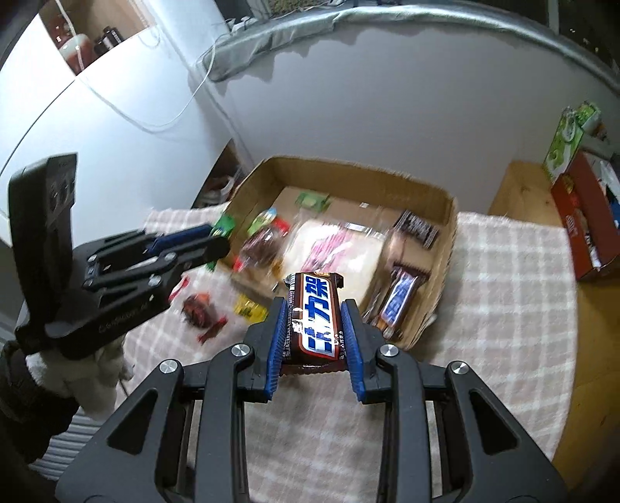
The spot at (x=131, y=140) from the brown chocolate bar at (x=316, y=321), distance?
60.3 centimeters
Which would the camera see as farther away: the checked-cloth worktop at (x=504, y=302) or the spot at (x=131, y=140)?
the spot at (x=131, y=140)
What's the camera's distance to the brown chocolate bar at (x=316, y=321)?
10.8 centimeters
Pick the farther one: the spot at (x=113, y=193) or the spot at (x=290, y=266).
the spot at (x=113, y=193)
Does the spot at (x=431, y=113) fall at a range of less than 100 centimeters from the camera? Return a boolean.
true
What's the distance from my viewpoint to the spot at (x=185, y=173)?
60.5 centimeters
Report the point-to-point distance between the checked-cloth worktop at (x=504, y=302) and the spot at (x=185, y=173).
76.2 centimeters
